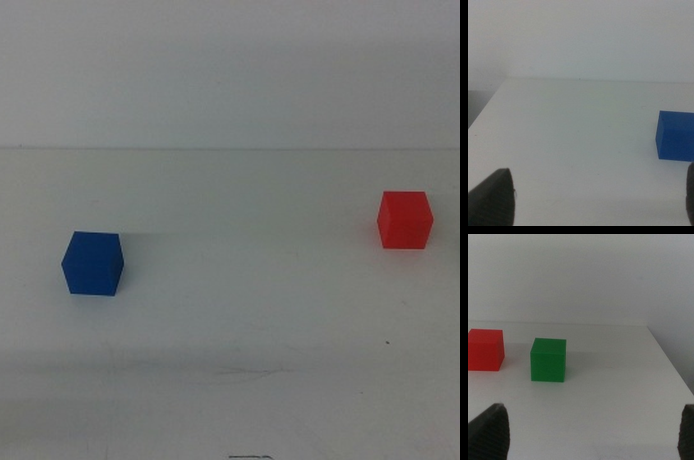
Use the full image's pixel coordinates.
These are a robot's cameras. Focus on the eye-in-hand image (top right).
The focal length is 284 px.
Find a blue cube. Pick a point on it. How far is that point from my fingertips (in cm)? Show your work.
Where the fingertips would meet: pixel (602, 186), depth: about 11.9 cm
Blue cube: pixel (678, 135), depth: about 36.7 cm
Ahead = object depth - fingertip depth = 36.7 - 11.9 = 24.8 cm
Right of the fingertips: about 10.6 cm
Down from the fingertips: about -0.1 cm
Straight-line distance = sqrt(ahead^2 + right^2 + down^2) = sqrt(24.8^2 + 10.6^2 + (-0.1)^2) = 27.0 cm
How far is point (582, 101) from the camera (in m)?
0.543
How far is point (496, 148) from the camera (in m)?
0.411
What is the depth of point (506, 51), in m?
0.601
